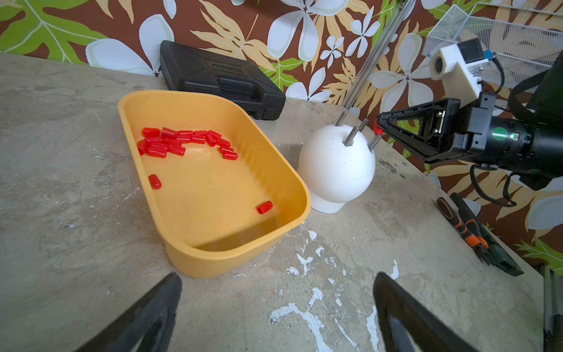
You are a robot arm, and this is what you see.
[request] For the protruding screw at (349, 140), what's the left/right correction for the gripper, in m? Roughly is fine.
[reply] right: 0.10 metres
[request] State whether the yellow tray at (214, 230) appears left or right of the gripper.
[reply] left
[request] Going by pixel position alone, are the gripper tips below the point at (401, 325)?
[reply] no
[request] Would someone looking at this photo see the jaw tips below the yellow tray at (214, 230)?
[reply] yes
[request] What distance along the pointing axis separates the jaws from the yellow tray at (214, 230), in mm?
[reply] 114 millimetres
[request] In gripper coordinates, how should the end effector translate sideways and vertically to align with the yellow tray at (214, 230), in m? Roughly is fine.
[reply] left: 0.08 metres, down: 0.07 metres
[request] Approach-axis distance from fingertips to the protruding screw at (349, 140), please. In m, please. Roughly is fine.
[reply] 0.20 metres
